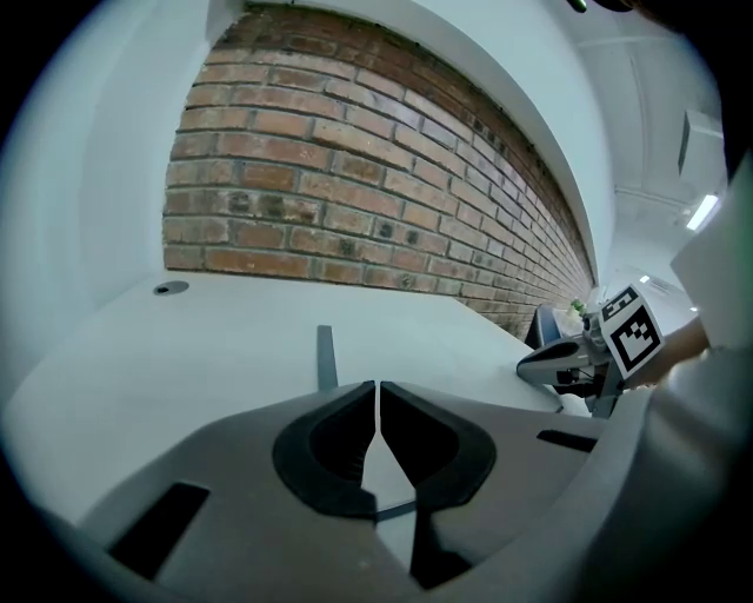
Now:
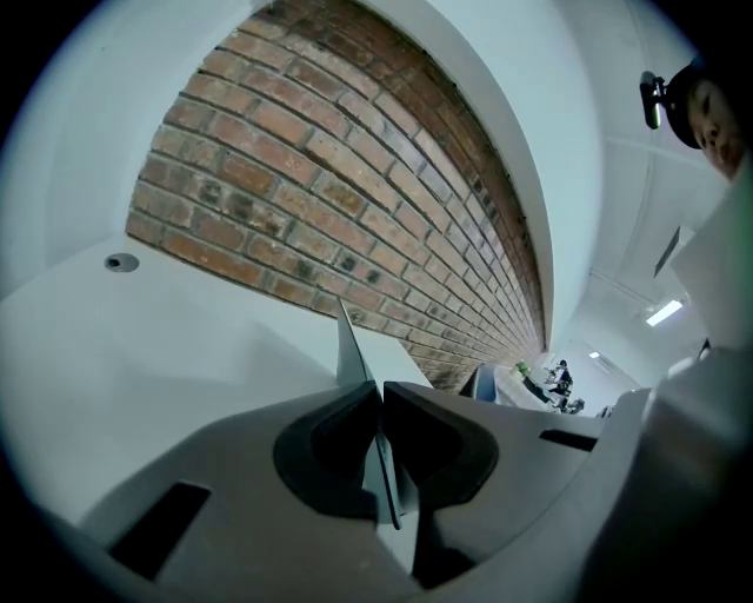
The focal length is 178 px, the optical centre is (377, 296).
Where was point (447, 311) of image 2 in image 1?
[491, 257]
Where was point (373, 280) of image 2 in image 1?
[413, 241]
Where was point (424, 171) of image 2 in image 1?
[424, 125]
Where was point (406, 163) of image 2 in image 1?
[406, 123]
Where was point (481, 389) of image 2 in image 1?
[546, 334]
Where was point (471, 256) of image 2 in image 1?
[496, 194]
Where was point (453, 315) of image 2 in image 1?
[498, 260]
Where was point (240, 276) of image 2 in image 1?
[289, 271]
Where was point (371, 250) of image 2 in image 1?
[402, 211]
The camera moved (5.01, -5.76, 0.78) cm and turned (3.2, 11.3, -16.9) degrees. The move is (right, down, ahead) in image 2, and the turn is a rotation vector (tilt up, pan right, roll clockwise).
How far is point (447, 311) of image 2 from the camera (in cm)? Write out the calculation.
Same point in image 1: (491, 257)
Lens distortion: too large to triangulate
Depth by eye ≈ 67.0 cm
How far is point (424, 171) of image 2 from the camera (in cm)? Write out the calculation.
Same point in image 1: (424, 125)
Lens distortion: too large to triangulate
Depth by eye ≈ 37.9 cm
